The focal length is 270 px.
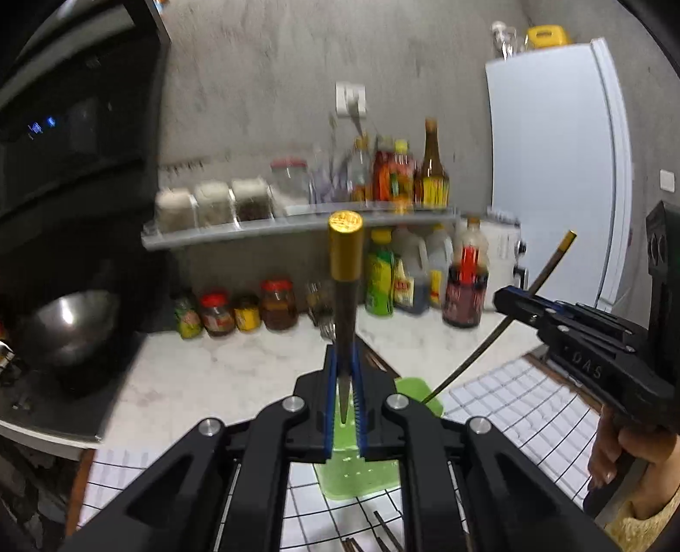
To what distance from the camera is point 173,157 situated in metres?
0.534

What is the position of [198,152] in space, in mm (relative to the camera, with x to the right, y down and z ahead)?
(-358, -317, 554)

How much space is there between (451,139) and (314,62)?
50.0cm

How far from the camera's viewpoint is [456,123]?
2.439ft

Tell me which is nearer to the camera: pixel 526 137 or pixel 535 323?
pixel 535 323

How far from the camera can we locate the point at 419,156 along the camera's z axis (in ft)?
2.443

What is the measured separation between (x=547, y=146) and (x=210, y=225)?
3.229 ft

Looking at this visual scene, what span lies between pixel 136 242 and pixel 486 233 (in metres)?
0.945

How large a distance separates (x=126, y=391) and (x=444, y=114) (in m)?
1.184

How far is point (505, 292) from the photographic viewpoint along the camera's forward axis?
0.164m

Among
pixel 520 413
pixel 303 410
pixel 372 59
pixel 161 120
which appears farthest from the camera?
pixel 372 59

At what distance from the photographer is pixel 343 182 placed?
24.16 inches

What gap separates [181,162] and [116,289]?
0.390 m

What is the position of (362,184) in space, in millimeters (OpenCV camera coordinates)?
(55, -232, 644)

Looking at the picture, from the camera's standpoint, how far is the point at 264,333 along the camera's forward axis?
0.672 metres

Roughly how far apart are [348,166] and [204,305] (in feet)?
1.636

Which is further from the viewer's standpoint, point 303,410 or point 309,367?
point 309,367

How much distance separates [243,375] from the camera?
0.506 meters

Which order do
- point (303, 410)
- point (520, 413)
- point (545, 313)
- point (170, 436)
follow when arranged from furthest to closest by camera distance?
point (520, 413), point (170, 436), point (545, 313), point (303, 410)

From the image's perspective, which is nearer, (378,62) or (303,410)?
(303,410)

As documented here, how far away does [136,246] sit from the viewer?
54.3 centimetres

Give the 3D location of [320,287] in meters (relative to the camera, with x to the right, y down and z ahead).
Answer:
(-0.051, 0.030, 0.696)

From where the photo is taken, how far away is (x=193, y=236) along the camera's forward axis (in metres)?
0.490
